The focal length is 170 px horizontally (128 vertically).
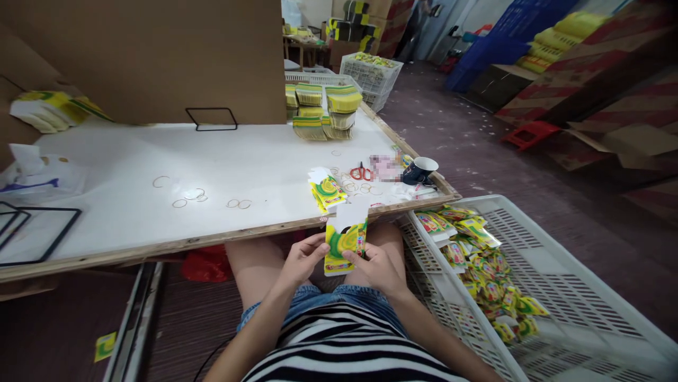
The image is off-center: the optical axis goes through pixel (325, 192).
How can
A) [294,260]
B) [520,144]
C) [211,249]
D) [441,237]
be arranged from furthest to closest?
[520,144], [211,249], [441,237], [294,260]

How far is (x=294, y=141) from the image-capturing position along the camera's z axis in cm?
65.7

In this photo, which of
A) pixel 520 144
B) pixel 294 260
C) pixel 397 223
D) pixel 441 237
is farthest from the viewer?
pixel 520 144

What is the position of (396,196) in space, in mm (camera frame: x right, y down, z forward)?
(222, 15, 529)

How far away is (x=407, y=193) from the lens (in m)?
0.531

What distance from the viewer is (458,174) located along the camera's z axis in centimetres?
164.6

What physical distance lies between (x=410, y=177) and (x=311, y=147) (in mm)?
384

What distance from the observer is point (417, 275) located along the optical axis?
1.951 ft

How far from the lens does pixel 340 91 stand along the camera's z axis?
0.560 metres

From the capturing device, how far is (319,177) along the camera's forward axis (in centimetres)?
49.8

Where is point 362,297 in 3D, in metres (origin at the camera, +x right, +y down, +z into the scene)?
(0.087, 0.324, 0.399)

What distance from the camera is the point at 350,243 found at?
0.967ft

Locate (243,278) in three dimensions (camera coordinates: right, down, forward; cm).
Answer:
(-20.5, 27.9, 42.1)

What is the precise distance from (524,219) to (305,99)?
1.006 metres

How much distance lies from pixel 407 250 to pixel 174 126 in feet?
3.497

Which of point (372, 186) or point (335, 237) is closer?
point (335, 237)

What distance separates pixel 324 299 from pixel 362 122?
873 mm

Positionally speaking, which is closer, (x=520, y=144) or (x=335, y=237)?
(x=335, y=237)

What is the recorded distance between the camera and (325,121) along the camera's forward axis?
0.679 meters

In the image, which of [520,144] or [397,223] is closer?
[397,223]

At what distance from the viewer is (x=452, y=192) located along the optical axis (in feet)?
1.795

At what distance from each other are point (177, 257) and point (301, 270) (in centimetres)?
100.7

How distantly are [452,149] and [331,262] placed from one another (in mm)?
2238
